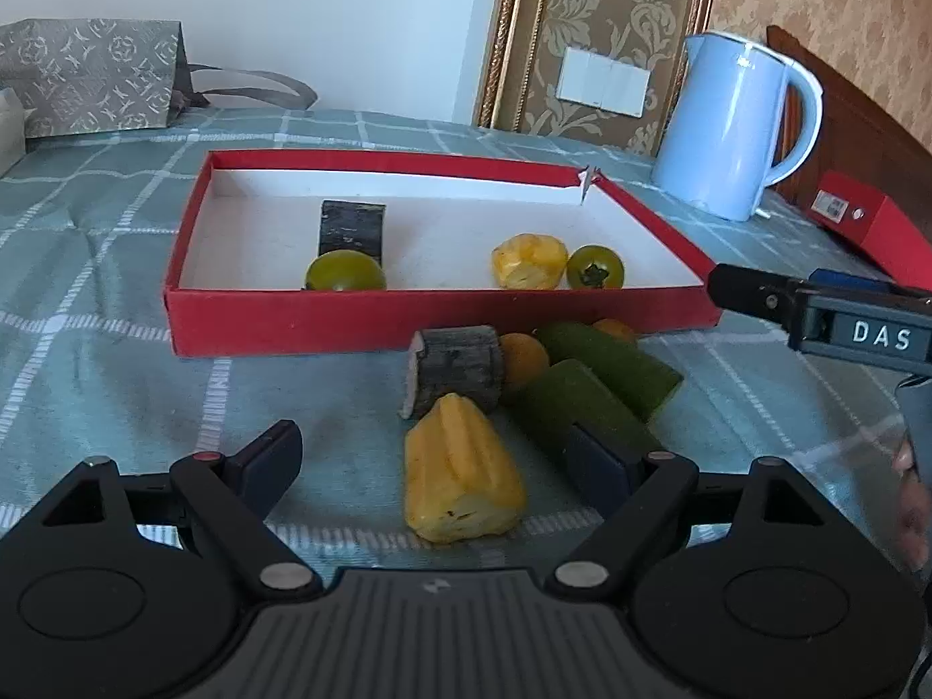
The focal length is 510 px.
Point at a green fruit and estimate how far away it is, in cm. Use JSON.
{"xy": [337, 270], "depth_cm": 21.4}
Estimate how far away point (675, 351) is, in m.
0.27
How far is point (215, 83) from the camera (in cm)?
54.9
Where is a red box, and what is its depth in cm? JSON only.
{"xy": [243, 252], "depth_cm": 27.1}
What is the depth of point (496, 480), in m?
0.14
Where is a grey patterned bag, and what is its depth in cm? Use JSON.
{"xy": [87, 76], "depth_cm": 39.0}
